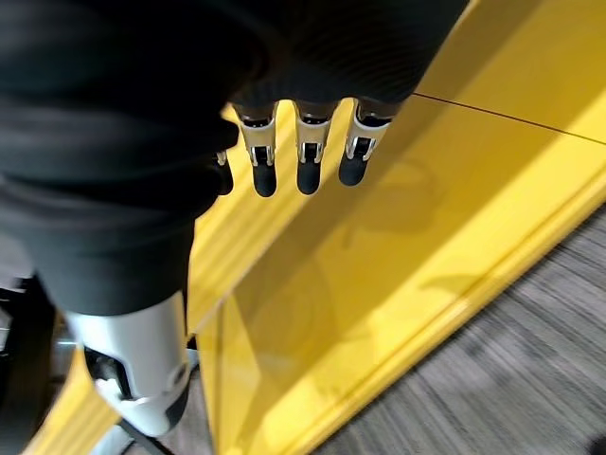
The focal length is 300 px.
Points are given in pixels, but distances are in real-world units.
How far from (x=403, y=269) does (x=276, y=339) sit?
1.045ft

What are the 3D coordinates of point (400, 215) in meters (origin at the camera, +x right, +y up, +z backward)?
(0.199, 0.047, -0.536)

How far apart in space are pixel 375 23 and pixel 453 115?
0.559 metres

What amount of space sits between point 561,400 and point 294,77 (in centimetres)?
59.7

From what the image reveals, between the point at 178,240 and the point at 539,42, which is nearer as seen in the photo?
the point at 178,240

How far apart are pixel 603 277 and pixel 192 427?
3.141 ft

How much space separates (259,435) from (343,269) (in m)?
0.363

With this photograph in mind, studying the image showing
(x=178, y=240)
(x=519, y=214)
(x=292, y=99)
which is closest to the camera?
(x=178, y=240)

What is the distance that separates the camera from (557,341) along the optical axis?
45.7cm

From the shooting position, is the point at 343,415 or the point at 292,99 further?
the point at 343,415

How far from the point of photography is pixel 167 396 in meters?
0.076

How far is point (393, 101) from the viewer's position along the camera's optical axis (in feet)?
0.292

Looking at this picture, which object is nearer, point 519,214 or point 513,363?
point 519,214

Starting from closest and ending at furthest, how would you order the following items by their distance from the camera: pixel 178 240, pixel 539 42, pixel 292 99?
1. pixel 178 240
2. pixel 292 99
3. pixel 539 42

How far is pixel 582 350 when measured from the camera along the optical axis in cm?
43.3

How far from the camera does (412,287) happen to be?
47.2 centimetres

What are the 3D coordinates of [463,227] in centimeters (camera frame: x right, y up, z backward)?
(26.2, 2.2, -45.0)

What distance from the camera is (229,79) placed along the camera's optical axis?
0.057 metres

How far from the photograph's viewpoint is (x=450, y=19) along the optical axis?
6.9cm

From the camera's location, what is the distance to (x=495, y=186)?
43.6 centimetres

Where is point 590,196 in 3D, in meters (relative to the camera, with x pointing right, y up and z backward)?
(0.355, 0.053, -0.349)

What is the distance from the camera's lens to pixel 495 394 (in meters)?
0.486

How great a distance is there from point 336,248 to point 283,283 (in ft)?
0.536
